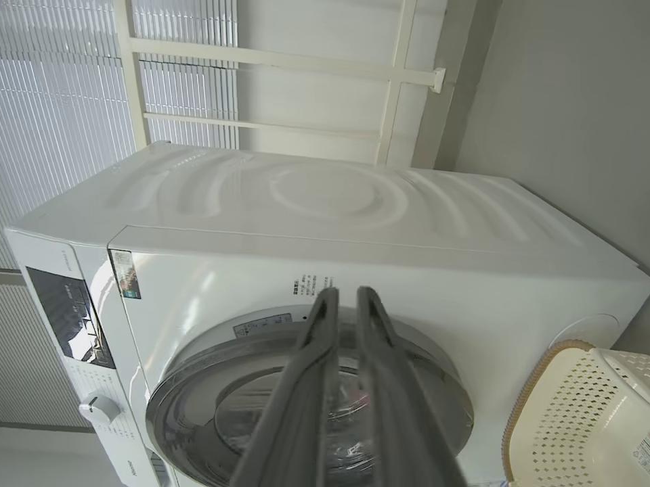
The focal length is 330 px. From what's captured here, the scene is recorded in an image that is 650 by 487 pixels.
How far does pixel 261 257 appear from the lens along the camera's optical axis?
37.8 centimetres

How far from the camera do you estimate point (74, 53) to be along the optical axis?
0.982 meters

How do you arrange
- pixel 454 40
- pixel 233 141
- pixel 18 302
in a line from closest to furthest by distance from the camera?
pixel 454 40
pixel 233 141
pixel 18 302

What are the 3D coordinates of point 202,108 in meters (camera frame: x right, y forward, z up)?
(-0.384, 1.042, 0.421)

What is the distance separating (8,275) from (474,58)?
184.1 centimetres

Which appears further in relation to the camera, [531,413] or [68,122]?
[68,122]

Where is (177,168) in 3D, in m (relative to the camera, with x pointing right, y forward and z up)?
(-0.245, 0.554, 0.124)

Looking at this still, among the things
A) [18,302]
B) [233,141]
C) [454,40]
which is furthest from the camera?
[18,302]

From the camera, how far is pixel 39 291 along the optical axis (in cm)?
40.4

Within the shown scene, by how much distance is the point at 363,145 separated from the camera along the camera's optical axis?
3.684 ft

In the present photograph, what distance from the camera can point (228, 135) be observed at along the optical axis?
1088mm

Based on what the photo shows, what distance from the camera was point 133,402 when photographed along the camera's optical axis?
49.2 centimetres

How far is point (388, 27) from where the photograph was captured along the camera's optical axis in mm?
964

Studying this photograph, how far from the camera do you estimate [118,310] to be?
1.348ft

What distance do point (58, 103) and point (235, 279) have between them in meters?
1.104

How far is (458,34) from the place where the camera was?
91.1 cm

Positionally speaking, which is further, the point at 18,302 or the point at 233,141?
the point at 18,302

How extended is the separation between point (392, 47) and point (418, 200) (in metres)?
0.687

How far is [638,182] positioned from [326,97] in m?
0.832

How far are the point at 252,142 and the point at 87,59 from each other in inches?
21.25

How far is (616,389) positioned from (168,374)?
62.9 cm

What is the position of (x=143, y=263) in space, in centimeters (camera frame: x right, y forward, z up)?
(-20.3, 37.7, -2.3)

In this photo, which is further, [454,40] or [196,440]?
[454,40]
